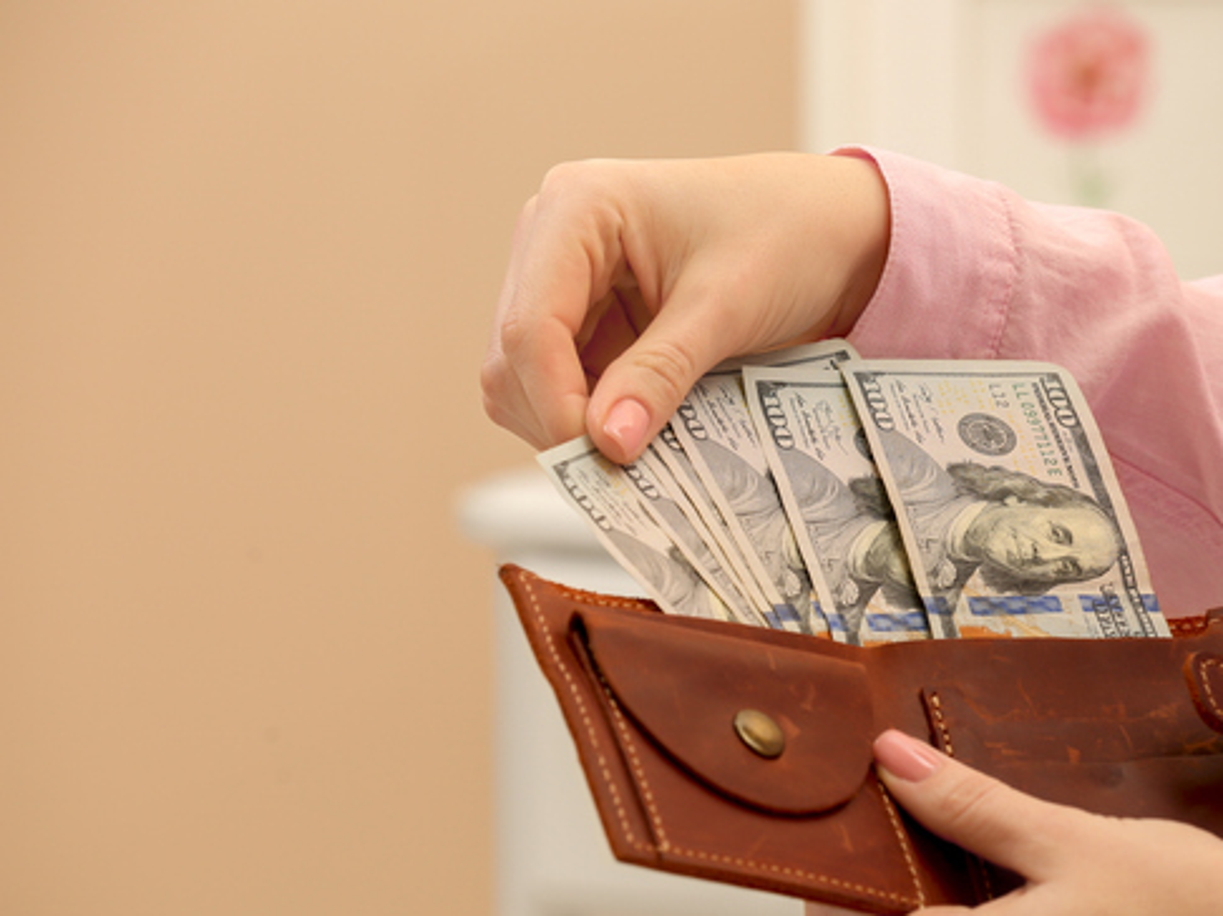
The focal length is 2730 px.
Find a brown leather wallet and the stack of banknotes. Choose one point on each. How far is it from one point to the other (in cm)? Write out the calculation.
Brown leather wallet: at (1000, 710), depth ≈ 66.7 cm
Stack of banknotes: at (876, 504), depth ≈ 71.6 cm
Offset across the image ≈ 6.1 cm
Depth offset = 71.6 - 66.7 = 4.9 cm
Total distance = √(offset across the image² + depth offset²) = √(6.1² + 4.9²) = 7.8 cm
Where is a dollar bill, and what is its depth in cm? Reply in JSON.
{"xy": [1005, 499], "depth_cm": 72.9}
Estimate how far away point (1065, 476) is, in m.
0.733
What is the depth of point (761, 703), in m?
0.626
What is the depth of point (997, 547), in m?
0.720
